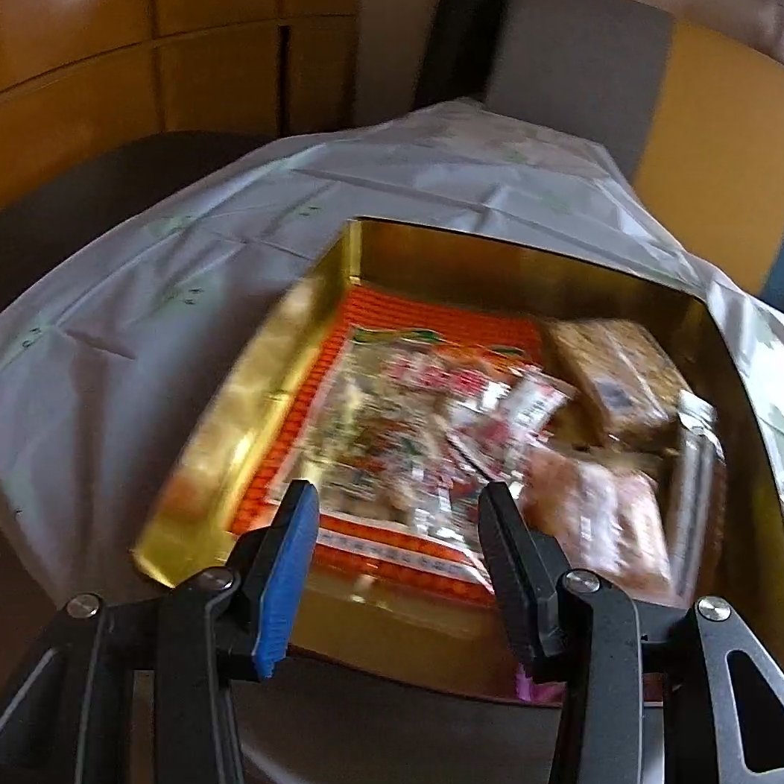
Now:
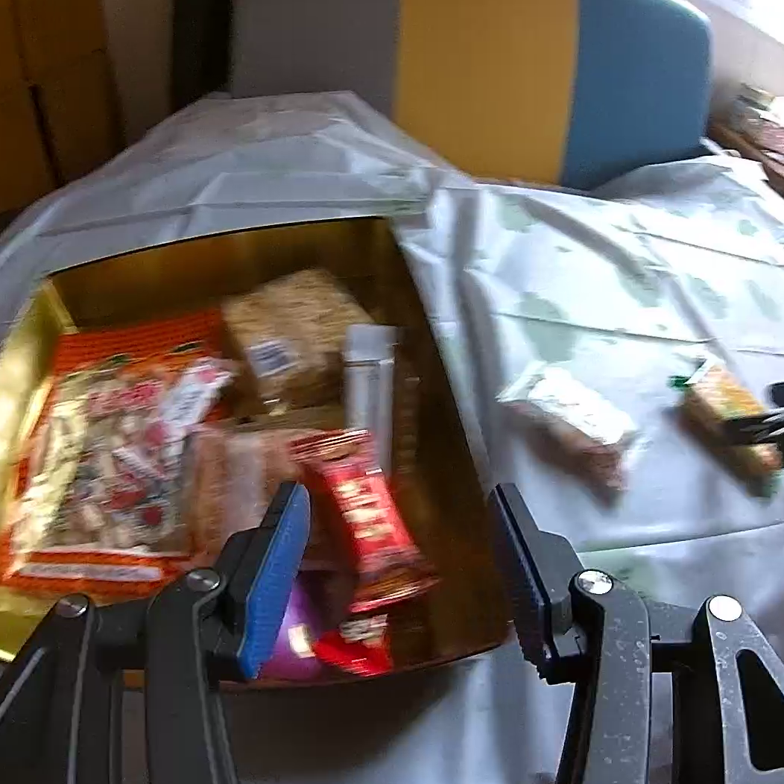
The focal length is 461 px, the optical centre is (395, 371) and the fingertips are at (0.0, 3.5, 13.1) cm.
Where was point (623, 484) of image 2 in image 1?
out of view
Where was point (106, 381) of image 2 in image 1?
[416, 353]
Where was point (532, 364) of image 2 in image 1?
[781, 472]
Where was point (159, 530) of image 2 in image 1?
[480, 530]
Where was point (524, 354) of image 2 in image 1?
[776, 461]
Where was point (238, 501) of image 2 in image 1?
[598, 526]
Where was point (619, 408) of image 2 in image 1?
out of view
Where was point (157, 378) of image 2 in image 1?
[484, 372]
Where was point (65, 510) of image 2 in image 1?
[371, 478]
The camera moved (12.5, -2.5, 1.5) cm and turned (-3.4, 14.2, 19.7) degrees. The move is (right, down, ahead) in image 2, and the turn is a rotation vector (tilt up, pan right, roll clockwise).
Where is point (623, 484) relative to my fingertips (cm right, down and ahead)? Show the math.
Match in image 1: out of view, so can't triangulate
Depth by eye ≈ 22.1 cm
Right of the camera ≈ 12.3 cm
Down from the camera ≈ 6.1 cm
From the fingertips = (right, down, depth) - fingertips = (12.3, 6.1, 22.1) - (0.0, 3.5, 13.1) = (12.3, 2.6, 9.0) cm
Is that point where the fingertips would close? no
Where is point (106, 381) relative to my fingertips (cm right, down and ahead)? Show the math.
Match in image 1: (416, 353)
Lens distortion: too large to triangulate
Depth by eye ≈ 25.5 cm
Right of the camera ≈ -18.6 cm
Down from the camera ≈ 0.6 cm
From the fingertips = (right, down, depth) - fingertips = (-18.6, 0.6, 25.5) - (0.0, 3.5, 13.1) = (-18.6, -2.9, 12.4) cm
Is that point where the fingertips would close? no
